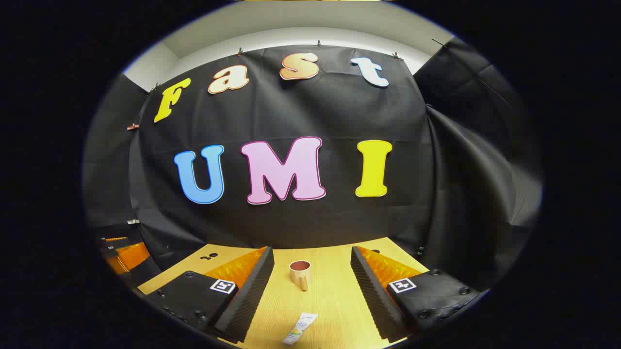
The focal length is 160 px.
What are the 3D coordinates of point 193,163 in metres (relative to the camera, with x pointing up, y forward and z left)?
(0.087, 0.615, 0.593)

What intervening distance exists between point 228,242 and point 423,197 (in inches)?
44.87

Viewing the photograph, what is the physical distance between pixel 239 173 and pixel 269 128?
266mm

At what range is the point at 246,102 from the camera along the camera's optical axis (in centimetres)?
61.0

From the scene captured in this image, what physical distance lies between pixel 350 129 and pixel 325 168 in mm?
233

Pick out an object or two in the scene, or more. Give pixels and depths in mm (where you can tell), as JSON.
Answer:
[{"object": "toothpaste", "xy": [300, 327]}, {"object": "cup", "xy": [300, 275], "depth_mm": 420}, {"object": "wooden desktop", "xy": [335, 300]}]

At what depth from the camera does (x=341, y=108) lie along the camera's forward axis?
0.634 metres

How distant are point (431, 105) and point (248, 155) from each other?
1063mm

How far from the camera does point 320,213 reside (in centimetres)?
70.6

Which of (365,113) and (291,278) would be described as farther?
(365,113)

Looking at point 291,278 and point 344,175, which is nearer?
point 291,278

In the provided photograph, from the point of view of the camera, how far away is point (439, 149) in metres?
0.609

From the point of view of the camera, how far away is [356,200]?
0.703 meters

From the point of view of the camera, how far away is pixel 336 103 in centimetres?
62.9

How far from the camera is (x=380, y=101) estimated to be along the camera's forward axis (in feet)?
2.072

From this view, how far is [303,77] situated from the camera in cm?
60.6

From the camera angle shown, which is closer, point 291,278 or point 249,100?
point 291,278

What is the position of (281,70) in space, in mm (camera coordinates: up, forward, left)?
(623, 594, 150)
